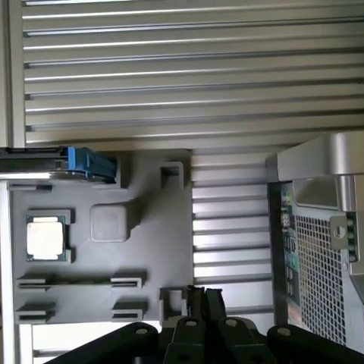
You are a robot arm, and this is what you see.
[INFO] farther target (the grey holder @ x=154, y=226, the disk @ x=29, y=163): The grey holder.
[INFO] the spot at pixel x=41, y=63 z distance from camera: 377 millimeters.
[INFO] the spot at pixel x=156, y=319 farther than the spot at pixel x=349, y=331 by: 135 millimeters.
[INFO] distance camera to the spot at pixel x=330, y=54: 381 millimeters.
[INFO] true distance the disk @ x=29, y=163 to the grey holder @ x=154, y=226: 179 millimeters.
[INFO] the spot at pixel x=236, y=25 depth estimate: 380 millimeters.
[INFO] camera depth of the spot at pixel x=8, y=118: 372 millimeters.
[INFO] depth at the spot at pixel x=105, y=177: 306 millimeters.
